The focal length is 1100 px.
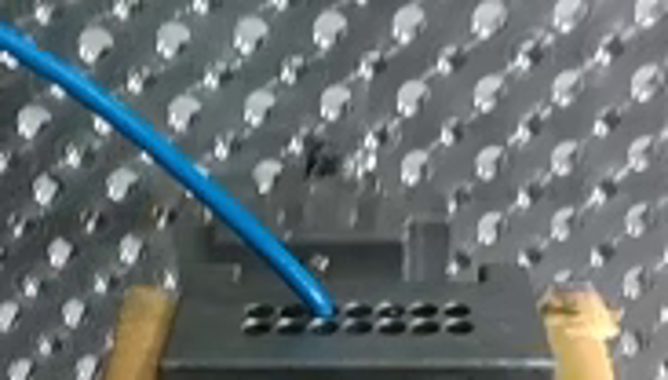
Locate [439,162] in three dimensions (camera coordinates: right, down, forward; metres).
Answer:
(0.030, -0.008, 0.306)

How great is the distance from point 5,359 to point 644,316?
0.190 metres

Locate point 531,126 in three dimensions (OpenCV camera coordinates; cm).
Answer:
(5.4, -1.8, 30.1)

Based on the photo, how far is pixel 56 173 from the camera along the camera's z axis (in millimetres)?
303

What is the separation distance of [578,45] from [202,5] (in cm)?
10.0

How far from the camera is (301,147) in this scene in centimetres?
30.3

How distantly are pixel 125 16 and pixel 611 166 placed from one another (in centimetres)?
13.9

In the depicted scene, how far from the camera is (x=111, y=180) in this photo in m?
0.306

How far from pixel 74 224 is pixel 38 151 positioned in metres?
0.023

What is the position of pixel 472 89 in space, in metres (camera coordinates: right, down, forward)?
(0.038, -0.027, 0.297)

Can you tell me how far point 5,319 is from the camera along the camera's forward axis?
1.067 ft

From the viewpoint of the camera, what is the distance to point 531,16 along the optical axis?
28.7cm

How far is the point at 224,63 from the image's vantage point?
294mm

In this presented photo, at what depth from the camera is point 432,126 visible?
0.302 meters

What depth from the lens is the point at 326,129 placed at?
0.302m

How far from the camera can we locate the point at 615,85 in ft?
0.968
